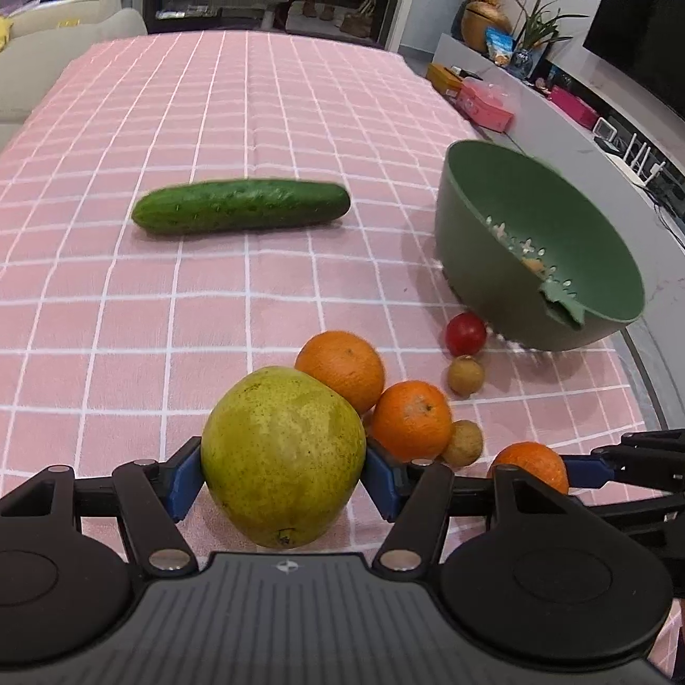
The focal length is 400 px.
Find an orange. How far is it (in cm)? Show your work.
Location: (341, 360)
Endpoints: (309, 339), (381, 391)
Span in pixels = √((381 - 309)² + (391 - 339)²) = 89 px
True span ≈ 4.5 cm
Depth = focal length · true span / span in pixels = 400 · 4.5 / 89 = 20.2 cm
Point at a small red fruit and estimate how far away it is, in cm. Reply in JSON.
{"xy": [464, 331], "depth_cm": 23.8}
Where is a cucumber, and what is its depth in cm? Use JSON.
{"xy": [247, 203], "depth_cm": 25.9}
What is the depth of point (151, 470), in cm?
10.6
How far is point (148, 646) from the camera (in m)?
0.040
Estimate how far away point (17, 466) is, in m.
0.172
